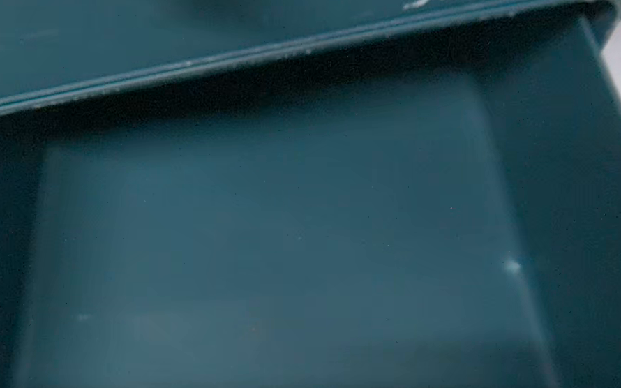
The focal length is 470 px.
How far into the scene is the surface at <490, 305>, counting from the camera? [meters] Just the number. 0.152
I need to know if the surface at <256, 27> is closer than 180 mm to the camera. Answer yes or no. yes
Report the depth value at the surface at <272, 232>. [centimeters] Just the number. 16.4
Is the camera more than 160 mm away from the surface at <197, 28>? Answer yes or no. no
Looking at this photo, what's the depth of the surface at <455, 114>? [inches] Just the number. 7.3
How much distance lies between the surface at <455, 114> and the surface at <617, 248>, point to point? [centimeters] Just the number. 7.7
